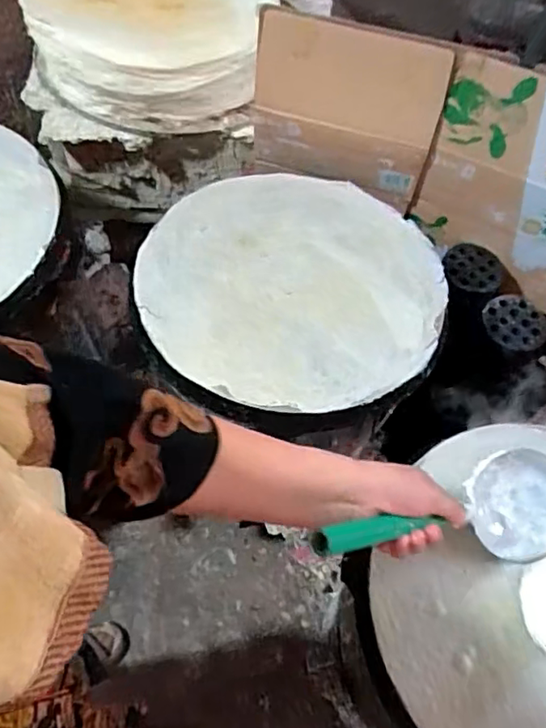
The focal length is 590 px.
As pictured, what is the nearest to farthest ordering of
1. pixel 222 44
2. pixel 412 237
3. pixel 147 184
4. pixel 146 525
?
pixel 412 237 → pixel 222 44 → pixel 147 184 → pixel 146 525

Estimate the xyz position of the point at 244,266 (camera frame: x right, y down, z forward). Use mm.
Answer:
(-36, -125, 770)

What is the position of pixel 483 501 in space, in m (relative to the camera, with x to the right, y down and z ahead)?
(0.216, 0.142, 0.588)

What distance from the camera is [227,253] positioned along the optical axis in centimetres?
78.8

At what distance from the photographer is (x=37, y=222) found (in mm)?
781

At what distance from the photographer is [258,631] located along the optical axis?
133.4cm

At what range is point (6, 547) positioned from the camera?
0.24 m

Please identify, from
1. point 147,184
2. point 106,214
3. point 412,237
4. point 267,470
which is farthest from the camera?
point 106,214

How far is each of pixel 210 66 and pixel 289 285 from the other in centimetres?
50.7

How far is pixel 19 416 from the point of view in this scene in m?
0.31

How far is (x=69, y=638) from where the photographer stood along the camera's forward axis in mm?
255

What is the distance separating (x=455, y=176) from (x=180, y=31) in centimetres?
53.8

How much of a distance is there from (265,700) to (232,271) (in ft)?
3.22

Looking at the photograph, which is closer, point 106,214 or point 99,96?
point 99,96

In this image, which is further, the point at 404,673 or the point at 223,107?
the point at 223,107

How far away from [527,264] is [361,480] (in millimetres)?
729

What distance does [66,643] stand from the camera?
0.25 m

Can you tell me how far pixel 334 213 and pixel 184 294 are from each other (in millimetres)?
270

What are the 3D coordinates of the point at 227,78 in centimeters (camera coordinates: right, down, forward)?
(-7.7, -49.1, 104.7)

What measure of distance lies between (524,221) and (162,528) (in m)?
1.10

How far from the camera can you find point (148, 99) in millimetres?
1046

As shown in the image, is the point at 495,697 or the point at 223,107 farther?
the point at 223,107

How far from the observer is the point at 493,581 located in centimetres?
56.3
